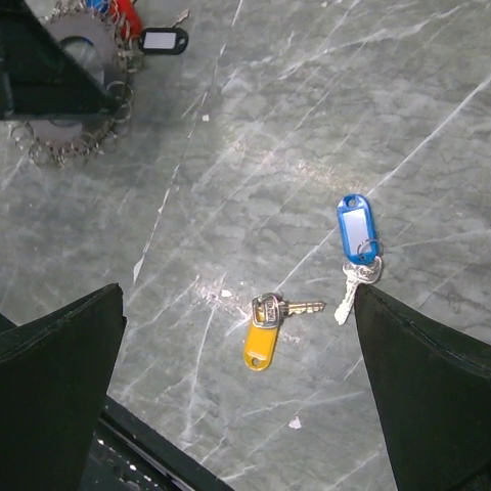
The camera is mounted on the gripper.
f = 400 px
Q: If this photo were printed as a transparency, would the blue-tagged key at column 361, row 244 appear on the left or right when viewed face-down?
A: Left
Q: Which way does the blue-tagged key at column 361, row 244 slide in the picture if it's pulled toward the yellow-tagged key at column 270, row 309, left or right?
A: Left
